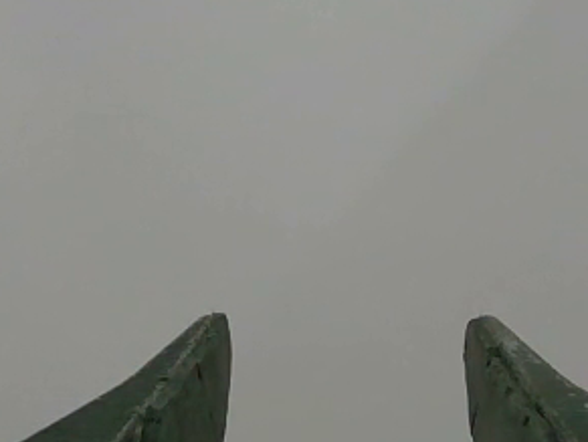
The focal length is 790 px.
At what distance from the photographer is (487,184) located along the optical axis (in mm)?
454

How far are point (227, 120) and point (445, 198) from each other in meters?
0.131

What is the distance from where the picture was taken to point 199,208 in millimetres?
423

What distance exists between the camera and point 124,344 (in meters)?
0.397

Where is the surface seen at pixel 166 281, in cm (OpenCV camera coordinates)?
(-6.5, 3.1, 40.9)

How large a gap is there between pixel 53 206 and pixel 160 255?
59mm

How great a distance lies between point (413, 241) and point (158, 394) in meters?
0.344

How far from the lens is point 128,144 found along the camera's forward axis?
0.426 metres

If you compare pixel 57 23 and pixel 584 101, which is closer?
pixel 57 23

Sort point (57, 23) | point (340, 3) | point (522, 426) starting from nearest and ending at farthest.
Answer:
point (522, 426) → point (57, 23) → point (340, 3)

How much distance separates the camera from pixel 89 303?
1.309ft

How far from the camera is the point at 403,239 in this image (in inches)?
17.18

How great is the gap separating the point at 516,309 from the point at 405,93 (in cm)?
14.1

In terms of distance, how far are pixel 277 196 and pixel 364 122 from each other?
0.069 meters

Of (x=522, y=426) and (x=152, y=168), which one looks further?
(x=152, y=168)

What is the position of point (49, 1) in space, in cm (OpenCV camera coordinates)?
(-13.4, -12.1, 44.4)

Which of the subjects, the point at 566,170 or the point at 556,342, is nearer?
the point at 556,342

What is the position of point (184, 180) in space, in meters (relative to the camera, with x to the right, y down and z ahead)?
(-0.058, -0.021, 0.426)

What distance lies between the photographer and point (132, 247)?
41.1 cm

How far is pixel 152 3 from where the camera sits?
0.455m

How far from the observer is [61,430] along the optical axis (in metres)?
0.093

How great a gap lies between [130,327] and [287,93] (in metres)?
0.157

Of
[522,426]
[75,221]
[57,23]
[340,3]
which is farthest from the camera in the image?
[340,3]
